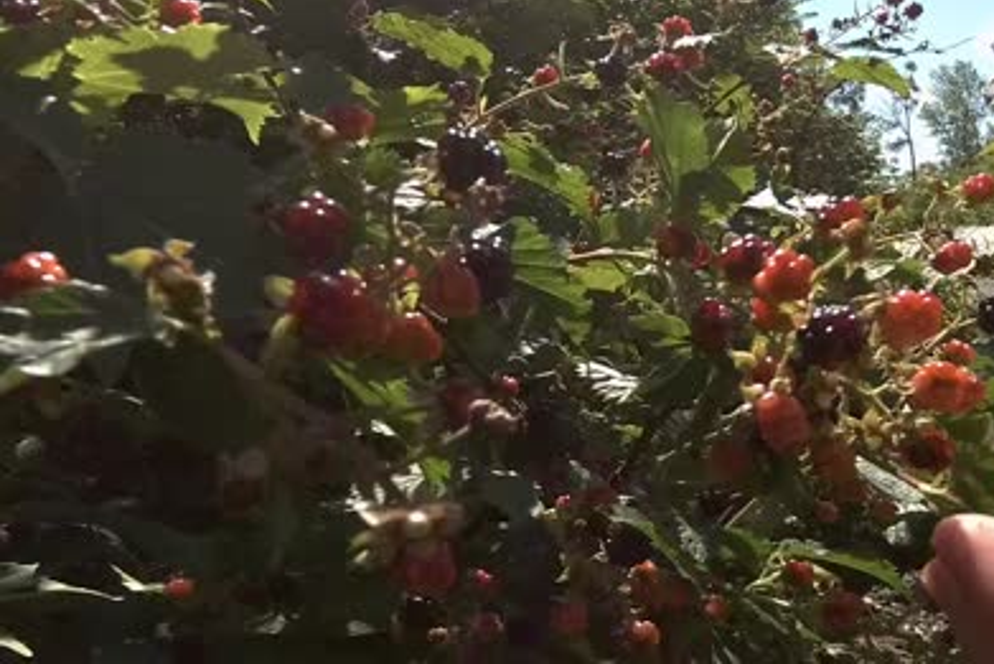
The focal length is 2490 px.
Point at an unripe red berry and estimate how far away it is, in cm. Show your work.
Pixel: (946, 387)
Edges: (911, 385), (985, 393)
Span in pixels = sqrt((985 - 911)^2 + (393 - 385)^2) = 74 px
Actual span: about 1.6 cm
Distance = focal length * actual span / span in pixels = 2490 * 1.6 / 74 = 53.8 cm
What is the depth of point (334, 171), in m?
0.523
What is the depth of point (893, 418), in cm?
55.9
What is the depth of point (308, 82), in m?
0.571
